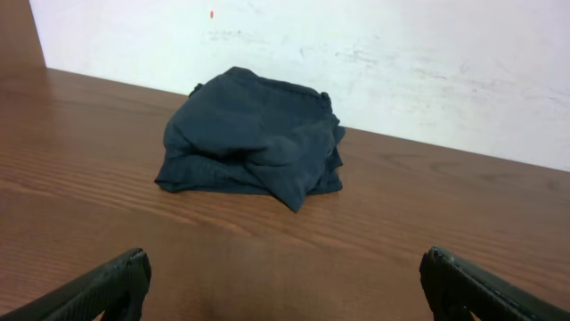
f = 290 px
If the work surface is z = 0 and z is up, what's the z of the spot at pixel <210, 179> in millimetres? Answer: 17 millimeters
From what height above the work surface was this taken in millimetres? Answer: 243 millimeters
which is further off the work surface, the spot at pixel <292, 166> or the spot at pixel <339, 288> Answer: the spot at pixel <292, 166>
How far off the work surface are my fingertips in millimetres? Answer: 164 millimeters
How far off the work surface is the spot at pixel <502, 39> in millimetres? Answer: 221 millimeters
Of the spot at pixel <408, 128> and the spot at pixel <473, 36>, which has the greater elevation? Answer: the spot at pixel <473, 36>
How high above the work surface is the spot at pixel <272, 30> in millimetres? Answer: 156 millimeters
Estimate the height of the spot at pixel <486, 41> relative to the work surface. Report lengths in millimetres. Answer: 212 millimeters
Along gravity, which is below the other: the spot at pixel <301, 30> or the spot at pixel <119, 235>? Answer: the spot at pixel <119, 235>
